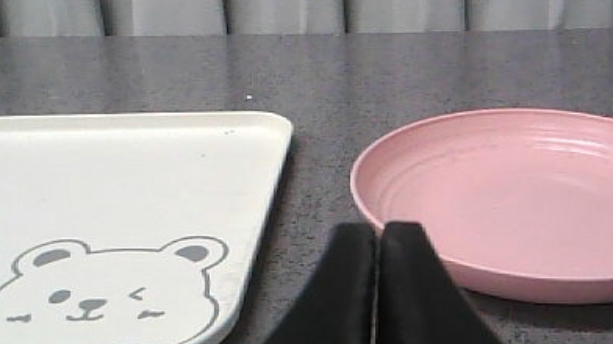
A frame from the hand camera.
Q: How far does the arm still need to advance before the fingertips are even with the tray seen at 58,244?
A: roughly 9.6 in
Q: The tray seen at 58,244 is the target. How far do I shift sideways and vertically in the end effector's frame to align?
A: 6.3 in left; 5.7 in down
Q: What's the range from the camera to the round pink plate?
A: roughly 16.4 in
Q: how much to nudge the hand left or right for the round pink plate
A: 3.6 in right
